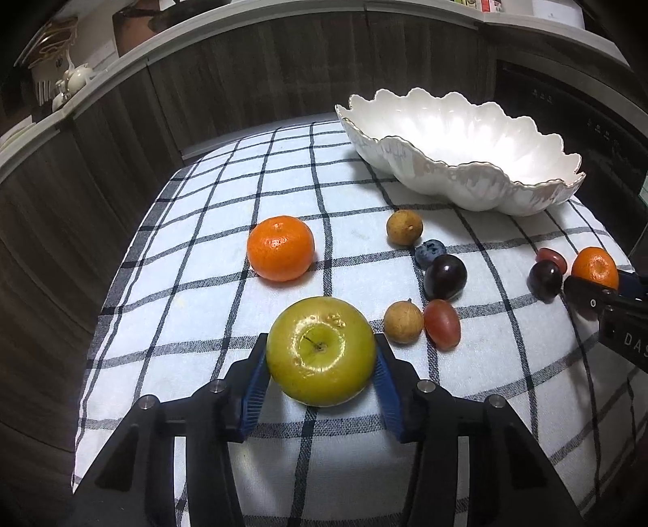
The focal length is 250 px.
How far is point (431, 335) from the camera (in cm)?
12.0
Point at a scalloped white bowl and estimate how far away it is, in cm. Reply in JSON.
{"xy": [476, 156], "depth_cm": 24.7}
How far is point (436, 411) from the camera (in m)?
0.06
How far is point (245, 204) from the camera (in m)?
0.23
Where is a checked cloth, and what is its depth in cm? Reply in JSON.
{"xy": [187, 308], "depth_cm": 15.8}
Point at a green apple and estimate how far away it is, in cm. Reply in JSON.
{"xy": [320, 348], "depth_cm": 9.0}
